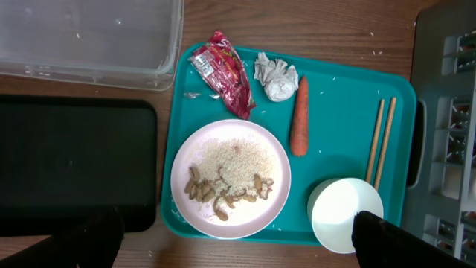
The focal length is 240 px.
quick one: does the white bowl at [343, 196] move right or left to get to the red wrapper at [216, 59]? Format: JSON
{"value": "left"}

The direction from the white bowl at [343, 196] to the red wrapper at [216, 59] in the image: down or up? Format: JSON
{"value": "up"}

Tell me the name of whichever is farther from the gripper's fingertips, the plate at [251, 216] or the teal tray at [346, 96]. Format: JSON
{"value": "teal tray"}

Holding the gripper in place, does the carrot at [300, 129] have to shift left to align with it horizontally? Format: JSON
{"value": true}

To get to the carrot at [300, 129], does the plate at [251, 216] need to travel up or down in the frame? Format: JSON
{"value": "up"}

